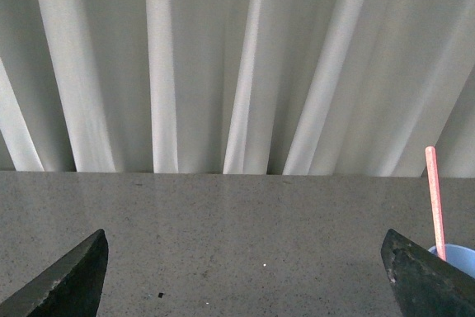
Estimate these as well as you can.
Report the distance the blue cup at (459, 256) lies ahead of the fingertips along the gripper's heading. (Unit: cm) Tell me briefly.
About 15.8 cm along the axis.
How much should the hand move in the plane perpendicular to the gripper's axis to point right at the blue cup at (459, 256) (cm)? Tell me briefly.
Approximately 23.6 cm to the right and 16.2 cm down.
